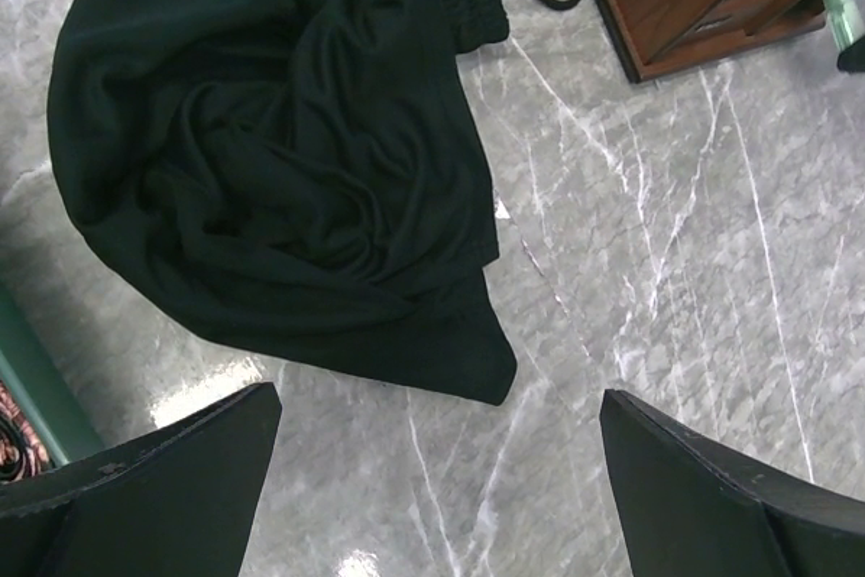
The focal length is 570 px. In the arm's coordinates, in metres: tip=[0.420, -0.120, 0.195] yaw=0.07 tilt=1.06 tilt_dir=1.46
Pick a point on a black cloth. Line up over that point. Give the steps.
Black cloth: at (268, 158)
Going straight down, the gripper lands at: (354, 409)
Gap right in the image ≈ -0.052 m
Gap up in the image ≈ 0.116 m
Image right, in the arm's axes = (cos(yaw), sin(yaw)) = (cos(0.07), sin(0.07)) = (0.998, 0.070)
Image up, in the arm's axes = (-sin(yaw), cos(yaw)) = (-0.070, 0.998)
Move = gap right · image right + gap up · image up = -0.052 · (0.998, 0.070) + 0.116 · (-0.070, 0.998) = (-0.060, 0.112) m
Goal = tip + move = (0.420, -0.120) + (-0.060, 0.112) = (0.360, -0.008) m
Distance to move = √((-0.060)² + 0.112²) = 0.127 m
Lined up already (within 0.02 m)? 0.127 ≥ 0.02, so no
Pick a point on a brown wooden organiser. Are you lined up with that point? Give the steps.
Brown wooden organiser: at (667, 25)
Going straight down, the gripper lands at: (354, 409)
Gap right in the image ≈ 0.179 m
Gap up in the image ≈ 0.242 m
Image right, in the arm's axes = (cos(yaw), sin(yaw)) = (cos(0.07), sin(0.07)) = (0.998, 0.070)
Image up, in the arm's axes = (-sin(yaw), cos(yaw)) = (-0.070, 0.998)
Move = gap right · image right + gap up · image up = 0.179 · (0.998, 0.070) + 0.242 · (-0.070, 0.998) = (0.162, 0.254) m
Goal = tip + move = (0.420, -0.120) + (0.162, 0.254) = (0.582, 0.134) m
Distance to move = √(0.162² + 0.254²) = 0.301 m
Lined up (within 0.02 m)? 0.301 ≥ 0.02, so no
